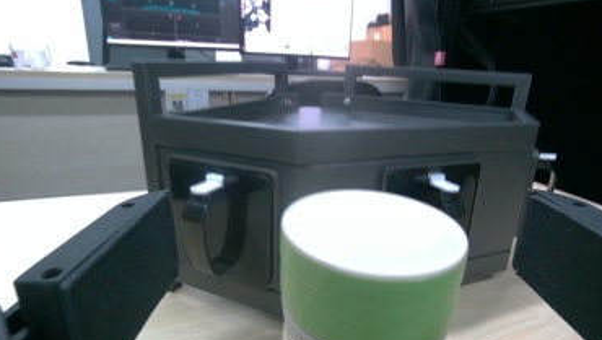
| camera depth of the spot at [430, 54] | 151.6 centimeters |
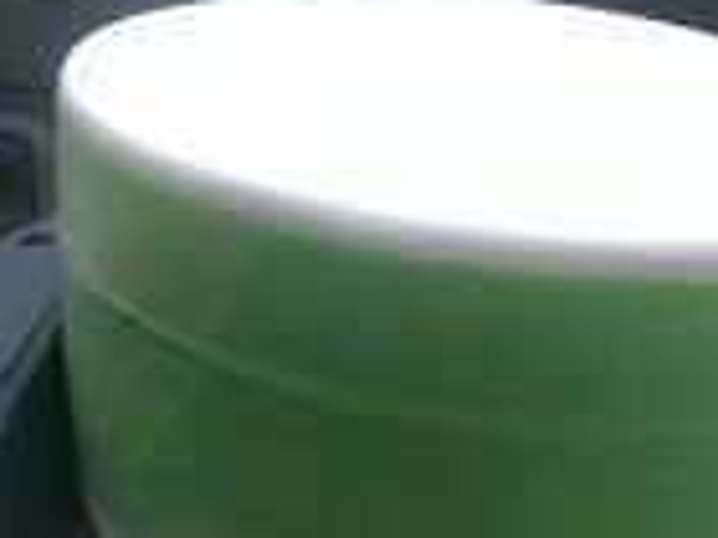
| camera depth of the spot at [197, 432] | 6.4 centimeters |
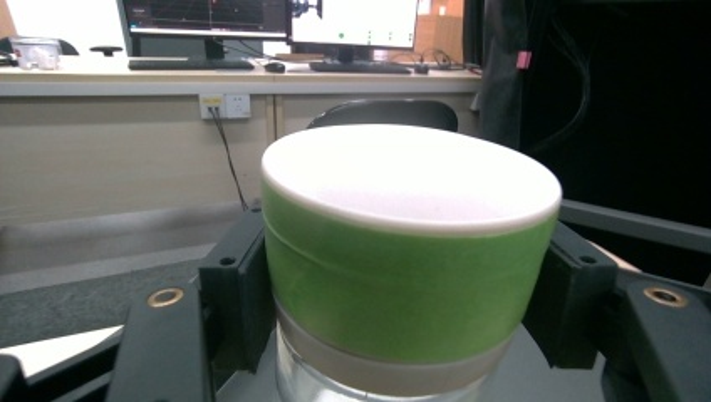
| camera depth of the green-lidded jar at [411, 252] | 5.7 centimeters |
